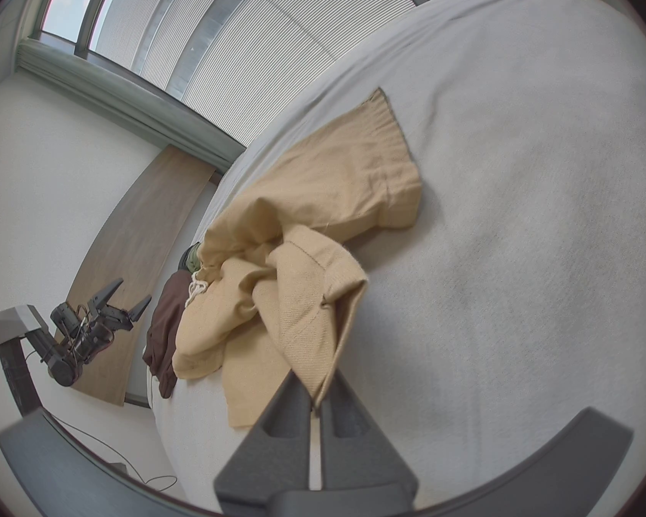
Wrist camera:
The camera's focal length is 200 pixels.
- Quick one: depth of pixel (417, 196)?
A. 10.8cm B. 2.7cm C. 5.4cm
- A
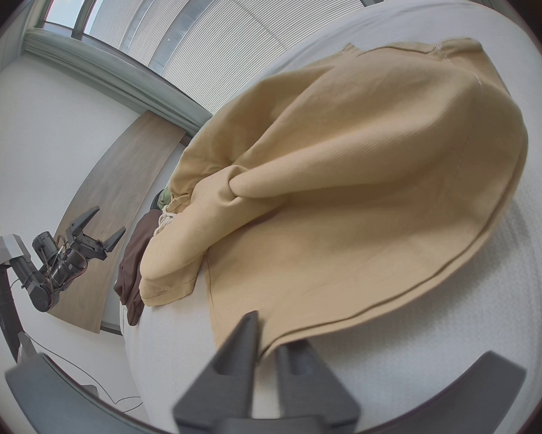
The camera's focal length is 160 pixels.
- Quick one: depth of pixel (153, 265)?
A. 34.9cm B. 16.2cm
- B
